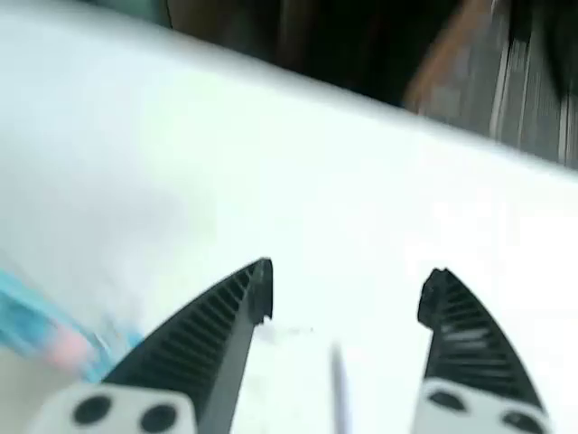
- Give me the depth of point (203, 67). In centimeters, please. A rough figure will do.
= 41
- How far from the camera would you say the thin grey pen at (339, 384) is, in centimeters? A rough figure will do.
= 30
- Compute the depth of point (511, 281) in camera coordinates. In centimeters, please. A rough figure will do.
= 35
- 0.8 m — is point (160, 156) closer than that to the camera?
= yes
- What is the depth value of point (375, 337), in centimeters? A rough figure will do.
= 32
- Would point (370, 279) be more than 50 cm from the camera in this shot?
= no
